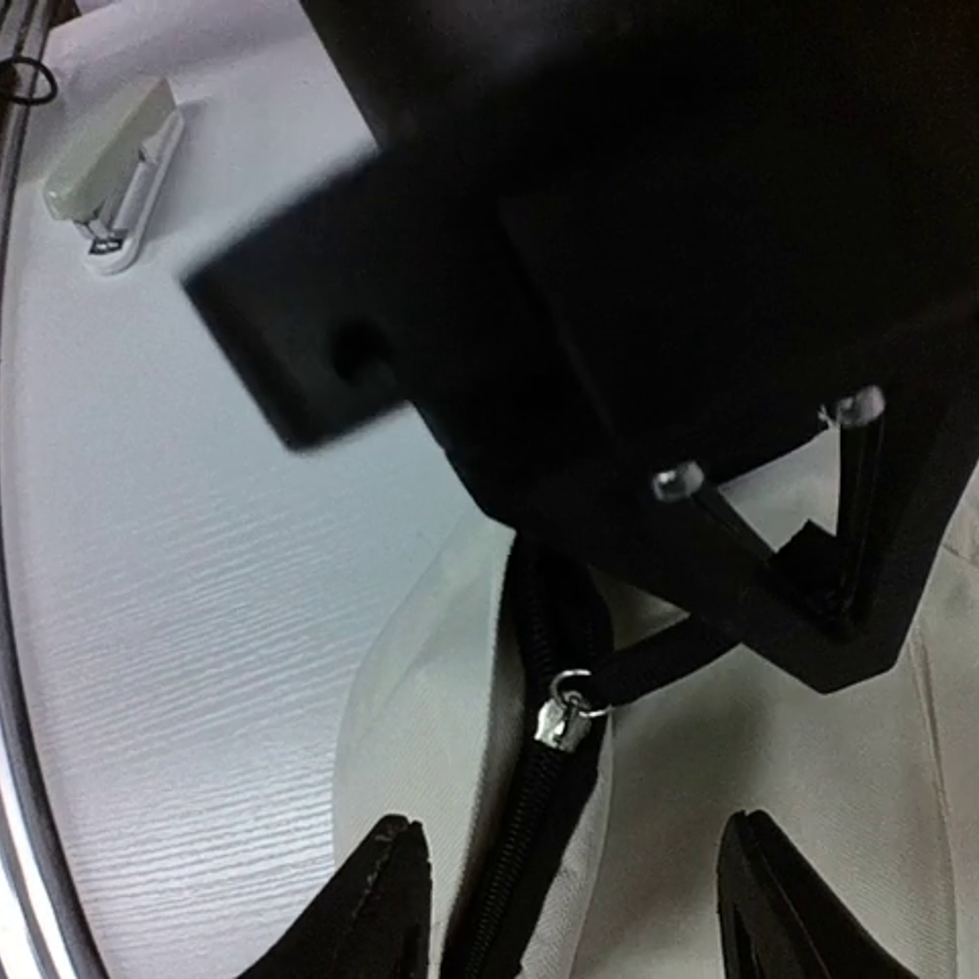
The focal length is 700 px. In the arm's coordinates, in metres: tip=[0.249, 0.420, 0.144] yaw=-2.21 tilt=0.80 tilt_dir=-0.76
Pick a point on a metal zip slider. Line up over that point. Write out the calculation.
Metal zip slider: pixel (565, 714)
Spot straight below the gripper: (536, 771)
Gap right in the image ≈ -0.001 m
Gap up in the image ≈ 0.020 m
Image right, in the arm's axes = (cos(yaw), sin(yaw)) = (cos(-2.21), sin(-2.21)) = (-0.597, -0.803)
Image up, in the arm's axes = (-sin(yaw), cos(yaw)) = (0.803, -0.597)
Move = gap right · image right + gap up · image up = -0.001 · (-0.597, -0.803) + 0.020 · (0.803, -0.597) = (0.017, -0.011) m
New position = tip + move = (0.249, 0.420) + (0.017, -0.011) = (0.266, 0.409) m
Length of the move = √(0.017² + (-0.011)²) = 0.02025 m
Lined up before moving (within 0.02 m)? 0.02025 ≥ 0.02, so no
